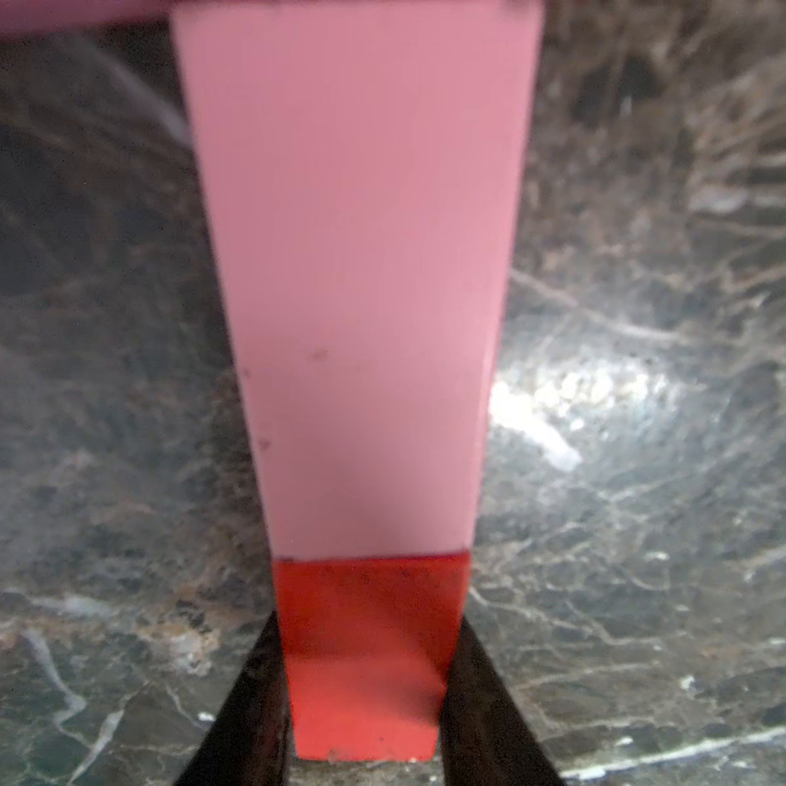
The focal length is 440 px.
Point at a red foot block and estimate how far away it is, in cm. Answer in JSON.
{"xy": [371, 615], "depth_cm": 6.9}
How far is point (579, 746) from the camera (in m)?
0.129
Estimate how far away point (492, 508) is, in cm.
8.1
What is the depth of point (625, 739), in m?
0.128
